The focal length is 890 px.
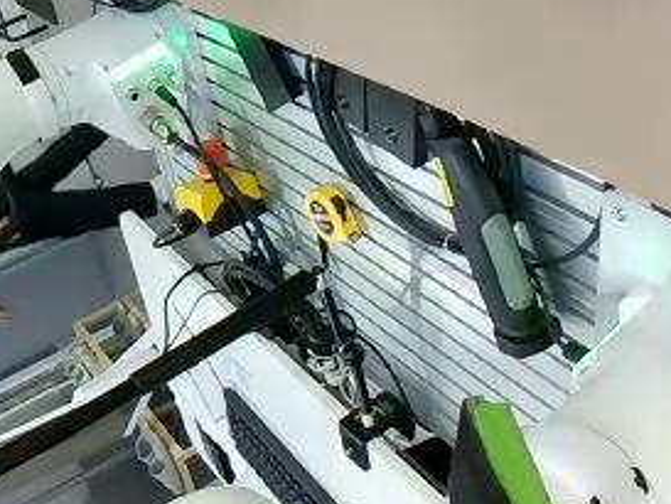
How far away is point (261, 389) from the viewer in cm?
120.5

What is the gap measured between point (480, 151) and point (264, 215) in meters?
0.46

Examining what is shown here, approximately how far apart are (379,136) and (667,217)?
0.29 m

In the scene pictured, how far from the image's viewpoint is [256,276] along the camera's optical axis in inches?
41.91

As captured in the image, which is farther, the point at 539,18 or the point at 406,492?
the point at 406,492

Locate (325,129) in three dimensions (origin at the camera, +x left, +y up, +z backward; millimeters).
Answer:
(8, 113, -818)

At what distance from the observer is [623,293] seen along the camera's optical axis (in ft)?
2.01

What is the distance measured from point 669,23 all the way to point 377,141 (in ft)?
1.53

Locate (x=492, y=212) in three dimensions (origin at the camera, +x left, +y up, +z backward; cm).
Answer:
(-11.5, 2.7, -64.1)

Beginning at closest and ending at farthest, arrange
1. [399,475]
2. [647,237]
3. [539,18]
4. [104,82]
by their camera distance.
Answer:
[539,18] → [647,237] → [399,475] → [104,82]

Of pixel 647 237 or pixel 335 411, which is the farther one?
pixel 335 411

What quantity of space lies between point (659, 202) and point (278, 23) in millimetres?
276

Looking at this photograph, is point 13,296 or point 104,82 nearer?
point 104,82

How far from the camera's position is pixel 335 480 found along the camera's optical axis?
3.647ft

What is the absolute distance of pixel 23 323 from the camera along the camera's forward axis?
450.9 centimetres

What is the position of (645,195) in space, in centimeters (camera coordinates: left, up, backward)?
(-12.8, 2.1, -35.2)

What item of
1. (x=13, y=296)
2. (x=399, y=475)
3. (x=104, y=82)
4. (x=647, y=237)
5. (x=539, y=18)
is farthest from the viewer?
(x=13, y=296)

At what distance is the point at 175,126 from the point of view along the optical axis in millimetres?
1033

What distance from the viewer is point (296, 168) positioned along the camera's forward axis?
95.5cm

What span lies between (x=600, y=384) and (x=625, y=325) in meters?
0.07

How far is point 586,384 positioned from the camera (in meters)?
0.50

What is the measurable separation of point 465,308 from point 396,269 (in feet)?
0.33

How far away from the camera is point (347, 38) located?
0.48 metres
